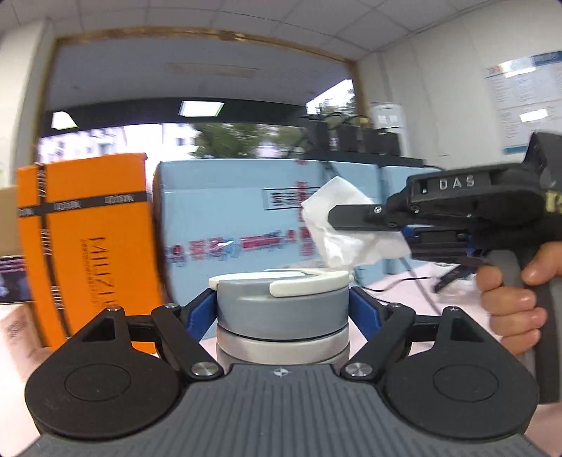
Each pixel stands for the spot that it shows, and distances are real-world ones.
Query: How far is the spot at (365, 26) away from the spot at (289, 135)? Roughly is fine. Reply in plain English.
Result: The Euclidean distance from the spot at (365, 26) to the spot at (289, 135) measures 230 centimeters.
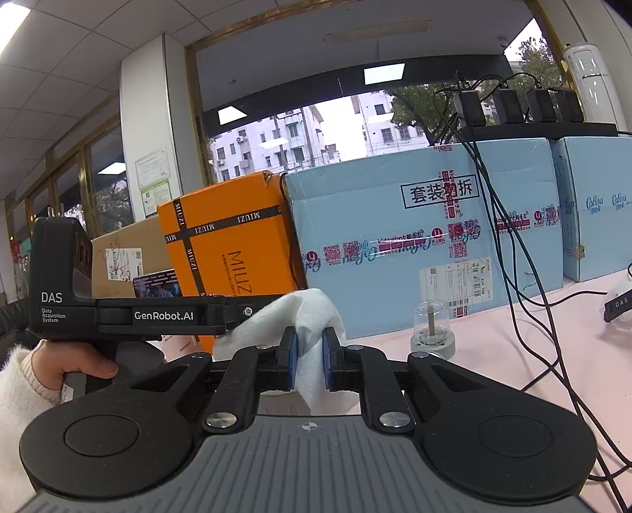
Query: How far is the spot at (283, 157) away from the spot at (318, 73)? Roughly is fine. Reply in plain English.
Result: The Euclidean distance from the spot at (283, 157) to the spot at (318, 73) measures 127 centimeters.
